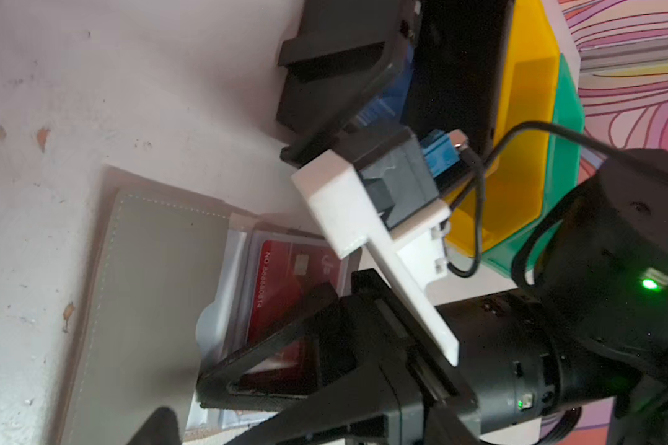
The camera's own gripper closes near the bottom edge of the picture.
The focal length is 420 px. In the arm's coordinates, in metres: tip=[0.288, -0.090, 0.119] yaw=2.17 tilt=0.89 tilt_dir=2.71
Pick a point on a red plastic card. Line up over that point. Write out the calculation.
Red plastic card: at (283, 263)
Going straight down, the gripper lands at: (101, 319)
Offset right in the picture ≈ 0.092 m
Offset up in the picture ≈ 0.010 m
Picture right, in the arm's axes = (cos(yaw), sin(yaw)) = (cos(2.17), sin(2.17)) = (-0.564, 0.826)
Picture up, in the arm's axes = (-sin(yaw), cos(yaw)) = (-0.826, -0.564)
Move = offset right * picture right + offset up * picture up = 0.092 * (-0.564, 0.826) + 0.010 * (-0.826, -0.564) = (-0.060, 0.070) m
New position = tip + move = (0.288, -0.090) + (-0.060, 0.070) = (0.228, -0.020) m
Distance to move = sqrt((-0.060)^2 + 0.070^2) = 0.092 m
Lined up to begin with (within 0.02 m)? 0.092 >= 0.02, so no
